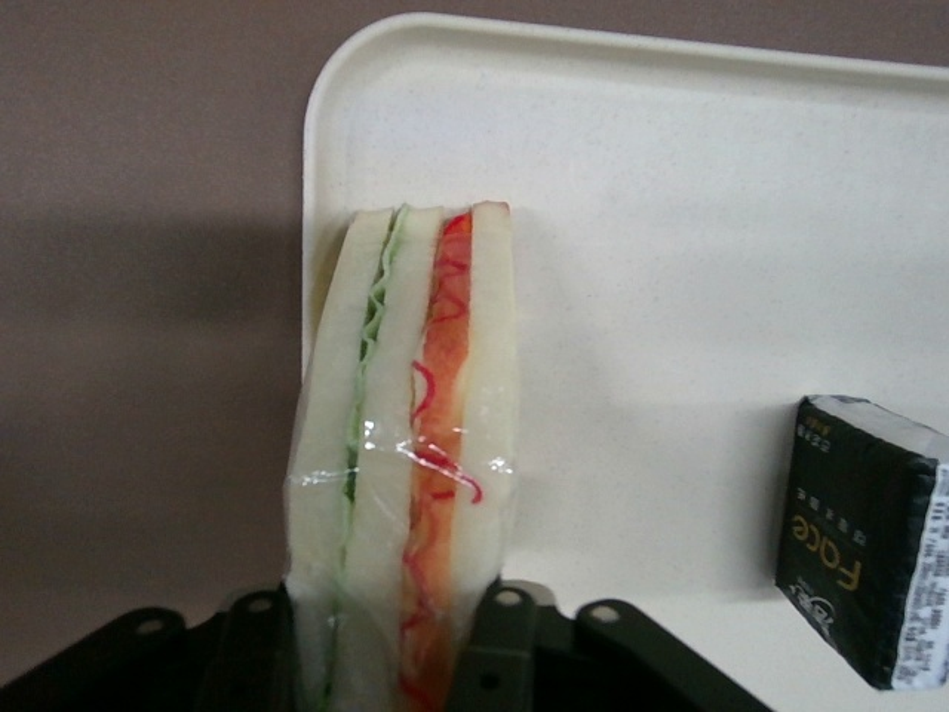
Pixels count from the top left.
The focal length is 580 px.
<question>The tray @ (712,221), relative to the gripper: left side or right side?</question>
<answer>Right</answer>
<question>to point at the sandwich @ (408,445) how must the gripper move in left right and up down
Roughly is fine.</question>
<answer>Left by 0 cm / up by 4 cm</answer>
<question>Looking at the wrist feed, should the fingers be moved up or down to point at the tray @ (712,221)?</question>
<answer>Up</answer>
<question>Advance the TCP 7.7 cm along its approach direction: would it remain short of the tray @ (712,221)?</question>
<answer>No</answer>
